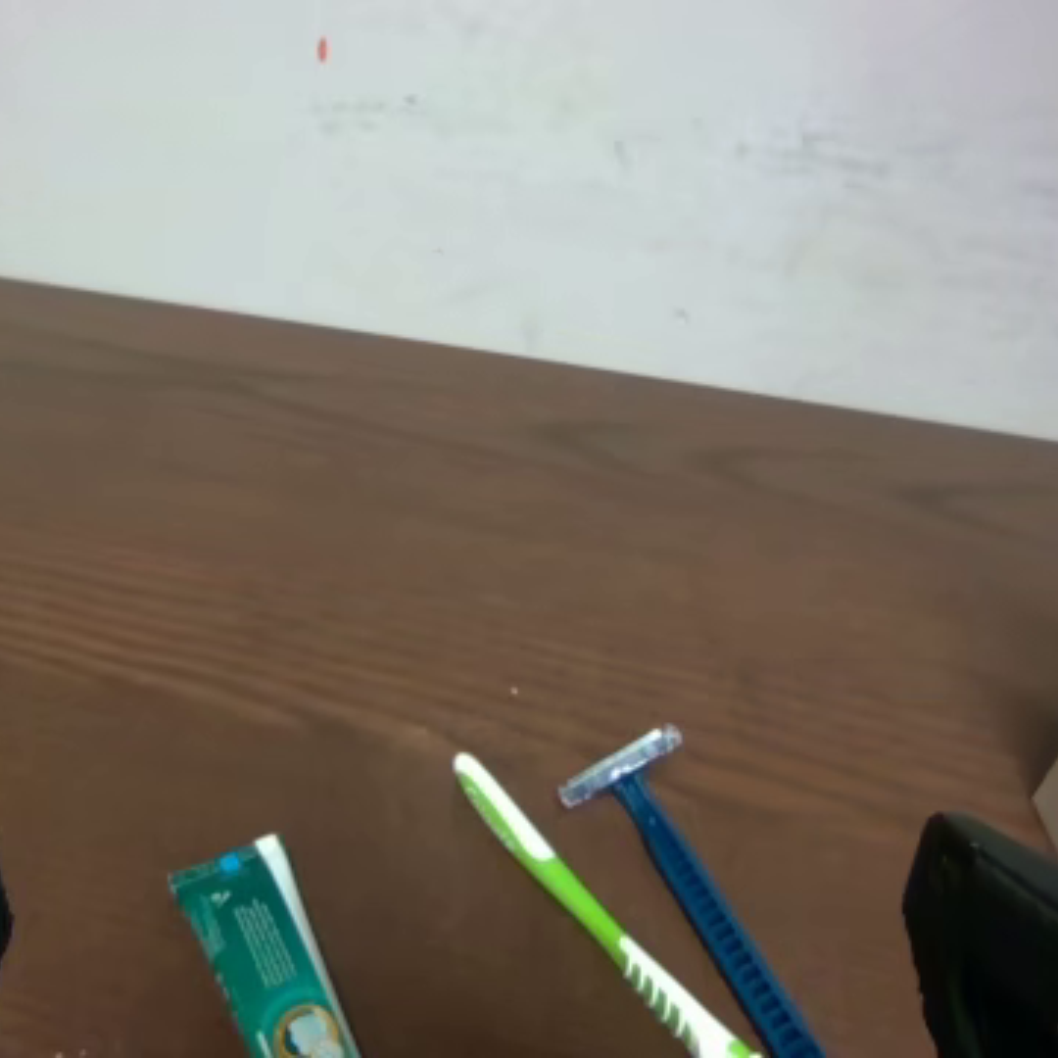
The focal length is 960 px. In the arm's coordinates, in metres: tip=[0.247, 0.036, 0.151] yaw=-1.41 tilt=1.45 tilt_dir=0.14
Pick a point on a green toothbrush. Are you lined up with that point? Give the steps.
Green toothbrush: pixel (683, 1015)
Where the gripper would land if lowered straight down: below the picture
Offset right in the picture ≈ 0.082 m
Offset up in the picture ≈ 0.076 m
Picture right, in the arm's axes = (cos(yaw), sin(yaw)) = (cos(-1.41), sin(-1.41)) = (0.160, -0.987)
Picture up, in the arm's axes = (-sin(yaw), cos(yaw)) = (0.987, 0.160)
Move = offset right × picture right + offset up × picture up = 0.082 × (0.160, -0.987) + 0.076 × (0.987, 0.160) = (0.088, -0.069) m
Target = tip + move = (0.247, 0.036) + (0.088, -0.069) = (0.335, -0.033) m
Length of the move = √(0.088² + (-0.069)²) = 0.112 m
Lined up (within 0.02 m)? 0.112 ≥ 0.02, so no
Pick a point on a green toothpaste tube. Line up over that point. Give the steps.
Green toothpaste tube: pixel (239, 897)
Where the gripper would land if lowered straight down: below the picture
Offset right in the picture ≈ -0.037 m
Offset up in the picture ≈ 0.104 m
Picture right, in the arm's axes = (cos(yaw), sin(yaw)) = (cos(-1.41), sin(-1.41)) = (0.160, -0.987)
Picture up, in the arm's axes = (-sin(yaw), cos(yaw)) = (0.987, 0.160)
Move = offset right × picture right + offset up × picture up = -0.037 × (0.160, -0.987) + 0.104 × (0.987, 0.160) = (0.097, 0.053) m
Target = tip + move = (0.247, 0.036) + (0.097, 0.053) = (0.344, 0.089) m
Length of the move = √(0.097² + 0.053²) = 0.111 m
Lined up before moving (within 0.02 m)? 0.111 ≥ 0.02, so no
